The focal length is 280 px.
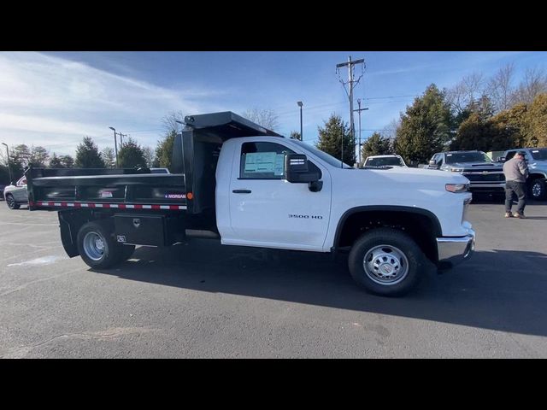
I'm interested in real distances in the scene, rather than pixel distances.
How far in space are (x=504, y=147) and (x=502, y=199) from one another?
1571 cm

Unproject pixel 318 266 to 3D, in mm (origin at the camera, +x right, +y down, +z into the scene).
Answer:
(791, 1077, 4996)

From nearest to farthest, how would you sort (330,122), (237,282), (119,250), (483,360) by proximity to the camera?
(483,360)
(237,282)
(119,250)
(330,122)

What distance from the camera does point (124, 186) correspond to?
15.6 feet

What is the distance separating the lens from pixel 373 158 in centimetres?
1380

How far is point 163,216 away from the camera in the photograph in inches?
179

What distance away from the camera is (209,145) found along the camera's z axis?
4.67 metres

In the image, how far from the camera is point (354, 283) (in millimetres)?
4219

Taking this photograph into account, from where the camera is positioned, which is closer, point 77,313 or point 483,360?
point 483,360

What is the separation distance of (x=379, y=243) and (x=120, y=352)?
3145 mm

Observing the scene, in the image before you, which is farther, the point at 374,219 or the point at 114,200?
the point at 114,200

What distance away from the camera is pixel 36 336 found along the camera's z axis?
3033 millimetres

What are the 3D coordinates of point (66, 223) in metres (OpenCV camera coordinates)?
(-3.83, 0.34, 5.23)

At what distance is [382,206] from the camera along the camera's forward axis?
3.60 m

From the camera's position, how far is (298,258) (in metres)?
5.41

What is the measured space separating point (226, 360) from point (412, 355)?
5.53ft

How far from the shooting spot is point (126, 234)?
4781 millimetres

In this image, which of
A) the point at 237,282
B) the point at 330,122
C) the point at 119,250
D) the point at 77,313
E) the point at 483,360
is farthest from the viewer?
the point at 330,122

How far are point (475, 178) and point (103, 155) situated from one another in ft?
180

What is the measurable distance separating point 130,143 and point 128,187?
4256 centimetres

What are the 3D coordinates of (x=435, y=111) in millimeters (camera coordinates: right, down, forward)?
(17066, -9861, 29859)

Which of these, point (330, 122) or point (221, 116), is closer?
point (221, 116)

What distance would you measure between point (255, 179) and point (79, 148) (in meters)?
45.2
